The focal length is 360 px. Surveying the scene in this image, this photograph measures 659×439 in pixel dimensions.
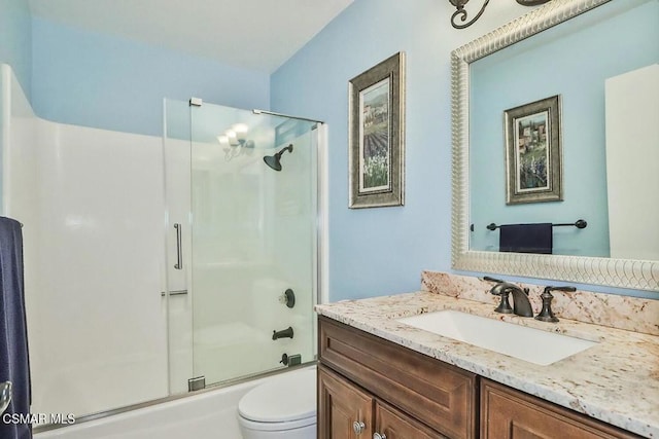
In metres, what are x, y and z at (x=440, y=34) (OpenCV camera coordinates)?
(0.46, -0.78, 1.50)

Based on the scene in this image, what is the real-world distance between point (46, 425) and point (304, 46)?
100 inches

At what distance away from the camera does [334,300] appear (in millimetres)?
2188

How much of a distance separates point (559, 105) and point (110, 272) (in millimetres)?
2571

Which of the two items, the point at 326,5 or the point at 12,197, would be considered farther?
the point at 326,5

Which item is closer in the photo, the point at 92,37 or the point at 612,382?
the point at 612,382

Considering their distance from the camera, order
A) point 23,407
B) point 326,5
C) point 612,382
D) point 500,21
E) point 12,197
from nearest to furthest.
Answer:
point 612,382 → point 23,407 → point 500,21 → point 12,197 → point 326,5

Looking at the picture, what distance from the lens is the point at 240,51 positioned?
2.57 m

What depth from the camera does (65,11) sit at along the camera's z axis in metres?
2.11

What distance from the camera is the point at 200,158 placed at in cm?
217

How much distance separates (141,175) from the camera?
2.42 m

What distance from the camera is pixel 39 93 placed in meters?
2.19

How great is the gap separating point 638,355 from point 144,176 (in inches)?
103

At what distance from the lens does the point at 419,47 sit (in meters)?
1.59

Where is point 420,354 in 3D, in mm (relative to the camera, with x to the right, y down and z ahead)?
(224, 332, 878)

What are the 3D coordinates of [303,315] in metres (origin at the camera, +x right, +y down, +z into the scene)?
(-0.18, 0.64, 2.40)

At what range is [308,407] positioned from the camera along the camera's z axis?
1.49 m

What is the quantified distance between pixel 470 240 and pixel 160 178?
2070mm

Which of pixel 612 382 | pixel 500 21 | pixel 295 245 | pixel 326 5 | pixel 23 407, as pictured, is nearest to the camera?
pixel 612 382

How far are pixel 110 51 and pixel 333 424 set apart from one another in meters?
2.62

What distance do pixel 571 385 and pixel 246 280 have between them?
78.3 inches

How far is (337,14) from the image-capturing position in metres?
2.10

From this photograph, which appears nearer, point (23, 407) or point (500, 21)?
point (23, 407)
